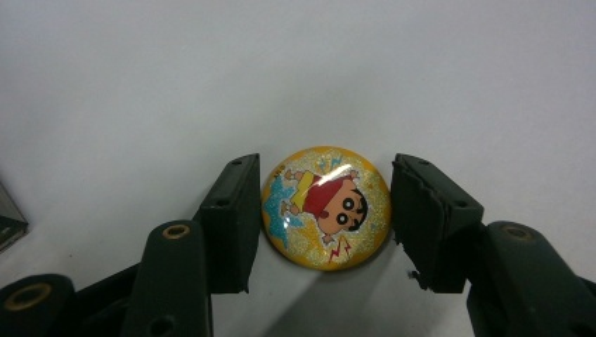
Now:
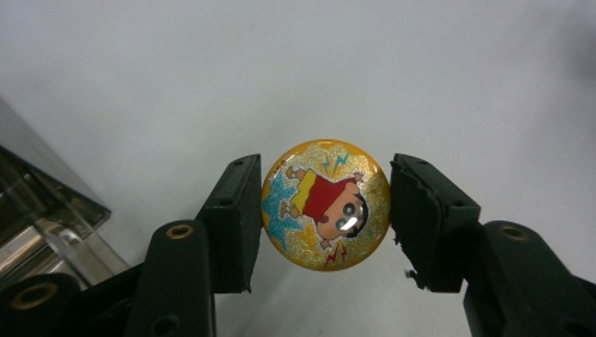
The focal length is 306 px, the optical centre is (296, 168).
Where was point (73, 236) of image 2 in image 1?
out of view
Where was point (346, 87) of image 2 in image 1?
[403, 43]
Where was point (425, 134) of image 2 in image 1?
[530, 115]
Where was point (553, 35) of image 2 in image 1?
out of view
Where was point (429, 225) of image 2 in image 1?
on the gripper
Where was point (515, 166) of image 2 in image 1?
out of view
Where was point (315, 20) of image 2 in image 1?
out of view
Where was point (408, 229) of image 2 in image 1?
on the gripper
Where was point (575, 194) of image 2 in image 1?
out of view
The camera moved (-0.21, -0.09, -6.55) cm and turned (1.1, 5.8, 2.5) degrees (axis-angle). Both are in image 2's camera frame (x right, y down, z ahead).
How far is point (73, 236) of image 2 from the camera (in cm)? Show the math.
Same point in image 1: out of view, so can't triangulate
Estimated depth ≈ 14.6 cm
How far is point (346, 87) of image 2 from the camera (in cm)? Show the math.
Same point in image 1: (403, 43)
Lens distortion: small
Without the rotation = (403, 43) rotated by (-1.1, -5.8, -2.5) degrees = (363, 50)
Parallax in y = 50 − 87 = -37 px
Pixels from centre = 50 − 168 = -118 px
Depth = (focal length × move down − pixels from centre × move ahead) ÷ parallax = (306 × (-0.09) − (-118) × (-6.55)) ÷ (-37) = (-27.54 − 772.9) ÷ (-37) = -800.44 ÷ (-37) = 21.6 cm
